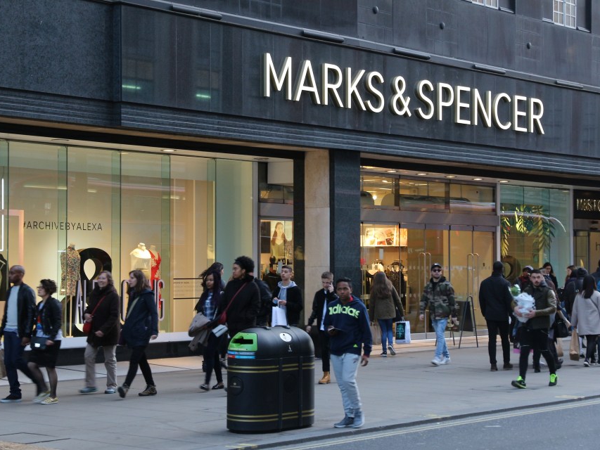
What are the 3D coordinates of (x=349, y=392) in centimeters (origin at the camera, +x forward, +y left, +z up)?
(1107, -56, -190)

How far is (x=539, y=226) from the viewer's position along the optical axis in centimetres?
2715

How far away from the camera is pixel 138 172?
18854mm

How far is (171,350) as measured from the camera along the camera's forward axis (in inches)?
754

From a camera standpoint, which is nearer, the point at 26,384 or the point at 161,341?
the point at 26,384

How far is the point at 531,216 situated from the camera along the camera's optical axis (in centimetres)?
2692

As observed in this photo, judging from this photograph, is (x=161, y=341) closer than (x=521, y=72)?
Yes

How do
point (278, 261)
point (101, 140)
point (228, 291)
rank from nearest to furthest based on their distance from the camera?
point (228, 291) < point (101, 140) < point (278, 261)

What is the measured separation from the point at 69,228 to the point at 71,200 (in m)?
0.52

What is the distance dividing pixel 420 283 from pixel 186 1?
32.0ft

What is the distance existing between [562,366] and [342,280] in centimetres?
813

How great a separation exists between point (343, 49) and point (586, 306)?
675 centimetres

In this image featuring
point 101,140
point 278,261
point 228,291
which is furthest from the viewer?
point 278,261

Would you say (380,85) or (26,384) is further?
(380,85)

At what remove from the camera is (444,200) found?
79.7 ft

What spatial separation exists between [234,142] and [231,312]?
5.14 m

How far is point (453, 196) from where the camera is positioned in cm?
2458

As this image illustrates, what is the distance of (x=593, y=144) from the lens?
989 inches

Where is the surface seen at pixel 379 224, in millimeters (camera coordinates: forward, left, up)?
(22704, -1844, 8)

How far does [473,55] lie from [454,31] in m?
0.82

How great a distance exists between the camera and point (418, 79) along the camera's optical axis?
2079 centimetres

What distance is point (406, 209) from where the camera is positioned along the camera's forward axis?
918 inches

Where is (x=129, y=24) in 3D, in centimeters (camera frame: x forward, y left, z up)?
(1610, 281, 330)
